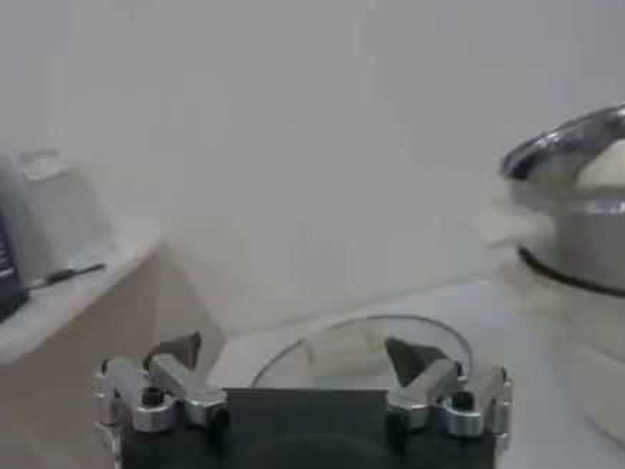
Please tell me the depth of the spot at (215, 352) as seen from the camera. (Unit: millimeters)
852 mm or so.
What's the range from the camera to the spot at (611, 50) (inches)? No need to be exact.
I'd estimate 25 in.
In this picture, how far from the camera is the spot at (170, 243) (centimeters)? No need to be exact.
Its depth is about 80 cm.
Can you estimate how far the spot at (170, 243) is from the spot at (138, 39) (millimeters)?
Looks like 333 mm.
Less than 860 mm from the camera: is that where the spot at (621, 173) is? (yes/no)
yes
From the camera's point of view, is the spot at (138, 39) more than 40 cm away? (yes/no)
yes
